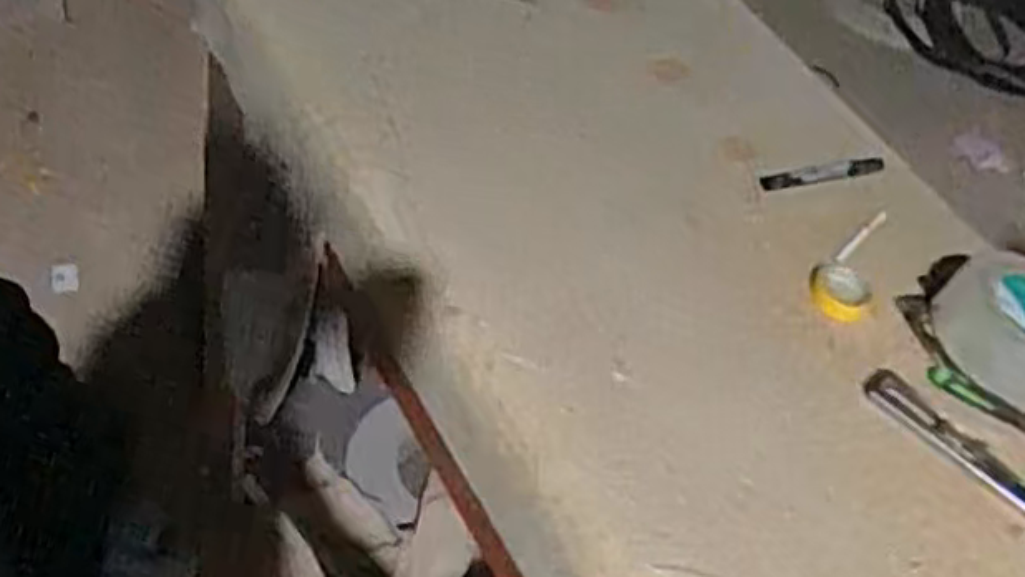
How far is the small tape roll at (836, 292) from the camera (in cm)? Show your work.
Edges: (810, 292), (871, 292)
True span parallel to the image plane ~ 4.9 cm
Apparent span = 871 - 810 = 61 px
Focal length ~ 1050 px
Distance from the camera = focal length * true span / apparent span = 1050 * 4.9 / 61 = 84.3 cm
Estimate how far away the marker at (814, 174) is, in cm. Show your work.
Edges: (759, 184), (884, 162)
True span parallel to the image plane ~ 11.4 cm
Apparent span = sqrt((884 - 759)**2 + (184 - 162)**2) = 127 px
Distance from the camera = focal length * true span / apparent span = 1050 * 11.4 / 127 = 94.3 cm
